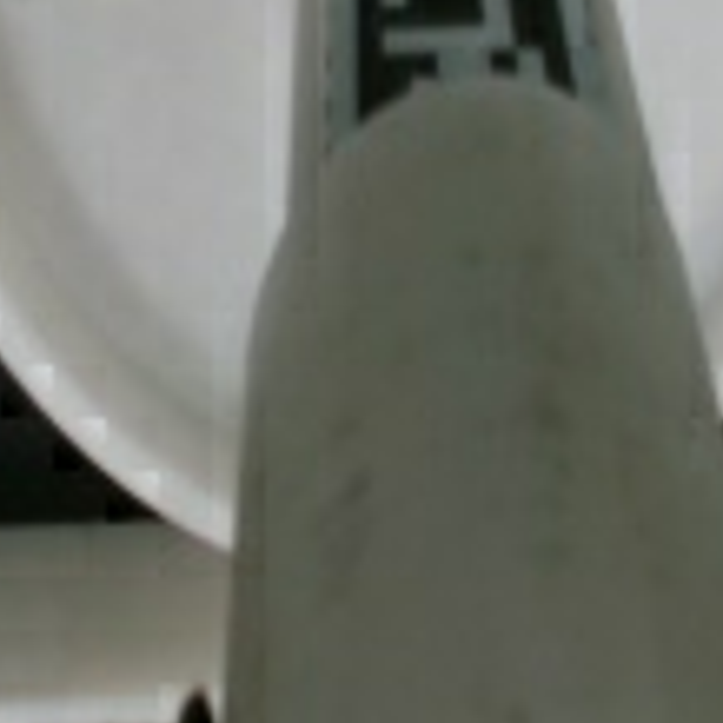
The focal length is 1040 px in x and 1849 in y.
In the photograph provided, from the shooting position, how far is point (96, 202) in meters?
0.208

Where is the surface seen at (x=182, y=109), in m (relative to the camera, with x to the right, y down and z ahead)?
(-0.034, -0.027, 0.201)

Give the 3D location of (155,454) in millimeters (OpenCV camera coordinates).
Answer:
(-41, 10, 217)

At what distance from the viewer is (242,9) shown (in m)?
0.194

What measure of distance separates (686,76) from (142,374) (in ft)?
0.377

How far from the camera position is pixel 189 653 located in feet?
0.759

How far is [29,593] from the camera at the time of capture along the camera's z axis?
0.234 meters

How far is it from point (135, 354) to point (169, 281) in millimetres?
12

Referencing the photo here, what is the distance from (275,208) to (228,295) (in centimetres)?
1.5

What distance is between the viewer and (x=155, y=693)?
0.228 m

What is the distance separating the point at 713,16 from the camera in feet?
0.645

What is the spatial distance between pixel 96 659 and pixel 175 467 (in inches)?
1.24

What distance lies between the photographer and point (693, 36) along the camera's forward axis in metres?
0.198

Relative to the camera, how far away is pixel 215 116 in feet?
0.662

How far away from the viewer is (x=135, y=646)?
232mm

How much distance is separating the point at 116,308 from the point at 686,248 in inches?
4.63

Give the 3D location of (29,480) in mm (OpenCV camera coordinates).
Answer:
(-71, 14, 234)
